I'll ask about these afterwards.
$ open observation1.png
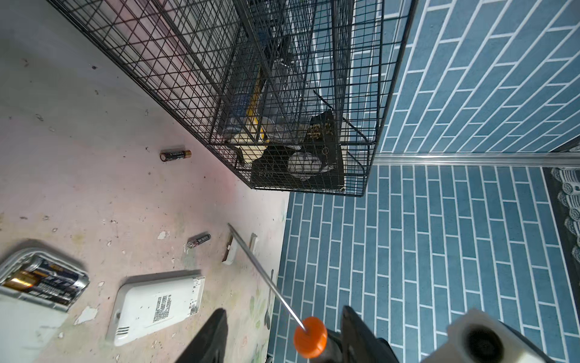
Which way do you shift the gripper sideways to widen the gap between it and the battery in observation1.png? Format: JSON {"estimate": "right"}
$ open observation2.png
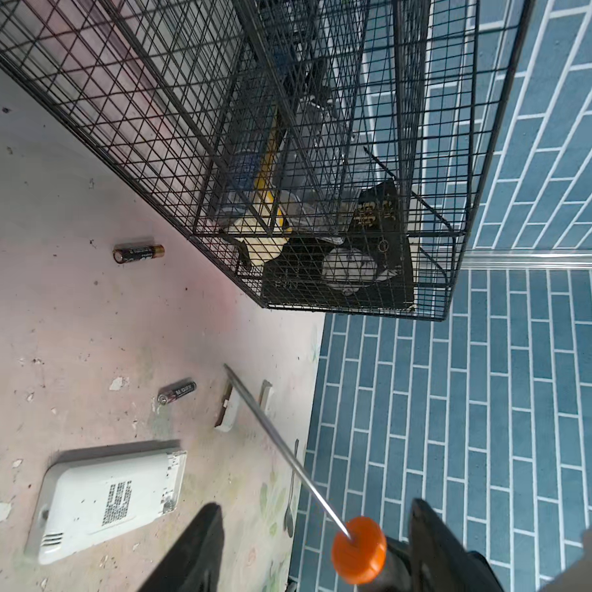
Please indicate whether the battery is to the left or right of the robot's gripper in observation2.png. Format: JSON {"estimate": "left"}
